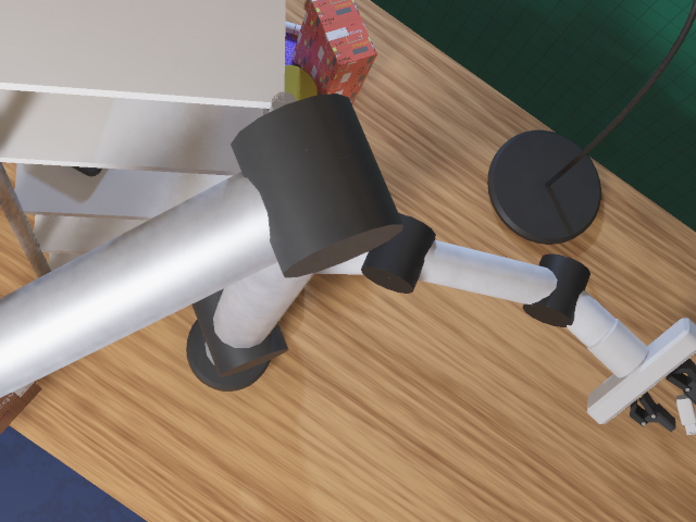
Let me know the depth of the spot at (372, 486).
Roughly 48.7 inches
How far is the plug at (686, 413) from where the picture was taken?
Roughly 43.6 inches
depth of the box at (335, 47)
Roughly 46.7 inches
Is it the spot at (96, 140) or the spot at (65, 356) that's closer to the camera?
The spot at (65, 356)
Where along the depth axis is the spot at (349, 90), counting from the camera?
Roughly 50.6 inches
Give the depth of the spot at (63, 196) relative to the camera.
Roughly 36.8 inches
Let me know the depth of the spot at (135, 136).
Roughly 31.7 inches
